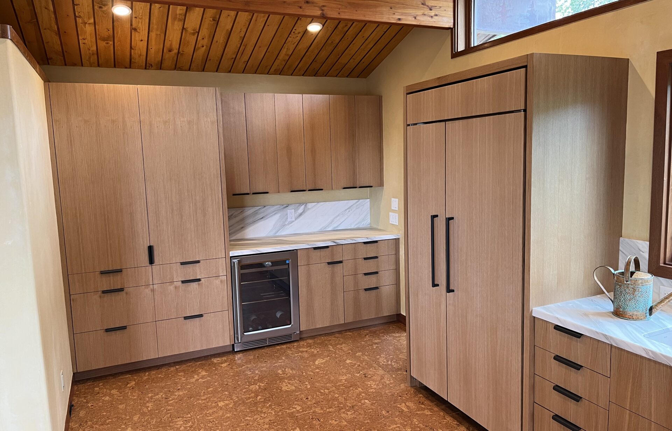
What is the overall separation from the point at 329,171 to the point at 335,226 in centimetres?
69

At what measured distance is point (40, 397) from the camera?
2266 mm

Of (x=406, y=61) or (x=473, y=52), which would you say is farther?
(x=406, y=61)

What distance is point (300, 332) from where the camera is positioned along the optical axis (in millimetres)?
4227

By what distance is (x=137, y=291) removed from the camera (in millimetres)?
3619

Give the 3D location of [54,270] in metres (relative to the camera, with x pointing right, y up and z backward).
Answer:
(-1.80, -0.35, -2.99)

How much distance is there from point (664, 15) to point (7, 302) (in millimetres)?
3338

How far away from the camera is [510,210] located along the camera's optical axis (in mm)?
2309

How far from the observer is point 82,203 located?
3424 mm

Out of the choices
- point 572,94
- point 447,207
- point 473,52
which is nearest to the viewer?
point 572,94

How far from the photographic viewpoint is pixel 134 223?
3.55m

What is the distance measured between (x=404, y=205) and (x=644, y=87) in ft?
4.96

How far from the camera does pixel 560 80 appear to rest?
7.16 feet

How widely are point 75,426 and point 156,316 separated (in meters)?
0.95

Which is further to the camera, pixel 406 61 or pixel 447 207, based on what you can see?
pixel 406 61

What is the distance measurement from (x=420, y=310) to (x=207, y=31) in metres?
2.63

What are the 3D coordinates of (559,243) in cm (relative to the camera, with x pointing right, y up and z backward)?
(110, -14, -230)

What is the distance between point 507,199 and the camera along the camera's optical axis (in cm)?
232

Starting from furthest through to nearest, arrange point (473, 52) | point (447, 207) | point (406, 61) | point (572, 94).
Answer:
point (406, 61) > point (473, 52) > point (447, 207) > point (572, 94)

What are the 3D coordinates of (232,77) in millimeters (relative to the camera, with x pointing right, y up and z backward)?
(-967, 1298, -4383)

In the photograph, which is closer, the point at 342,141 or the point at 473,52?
the point at 473,52

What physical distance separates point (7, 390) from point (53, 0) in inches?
92.5

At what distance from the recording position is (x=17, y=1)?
2.93 meters
